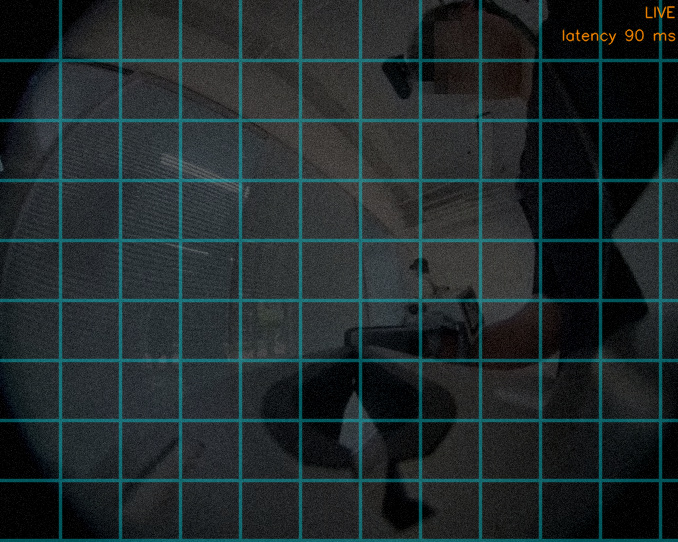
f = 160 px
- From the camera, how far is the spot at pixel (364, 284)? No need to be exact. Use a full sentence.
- The camera sees the spot at pixel (364, 284) at a depth of 128 cm.
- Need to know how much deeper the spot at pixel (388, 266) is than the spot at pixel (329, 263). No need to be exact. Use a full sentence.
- Compared with the spot at pixel (329, 263), the spot at pixel (388, 266) is farther from the lens by 72 cm.
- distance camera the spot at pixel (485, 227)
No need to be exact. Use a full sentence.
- From where the picture was taken, the spot at pixel (485, 227) is about 224 cm away.
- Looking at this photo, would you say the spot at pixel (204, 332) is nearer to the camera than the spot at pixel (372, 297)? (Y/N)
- Y.
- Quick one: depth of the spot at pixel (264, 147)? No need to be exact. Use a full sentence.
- From where the picture was taken, the spot at pixel (264, 147) is about 77 cm away.
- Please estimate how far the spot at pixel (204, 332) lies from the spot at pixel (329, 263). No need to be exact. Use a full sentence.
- The real-world distance between the spot at pixel (204, 332) and the spot at pixel (329, 263) is approximately 75 cm.
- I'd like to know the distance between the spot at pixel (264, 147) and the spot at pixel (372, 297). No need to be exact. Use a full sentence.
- The spot at pixel (264, 147) and the spot at pixel (372, 297) are 133 cm apart.
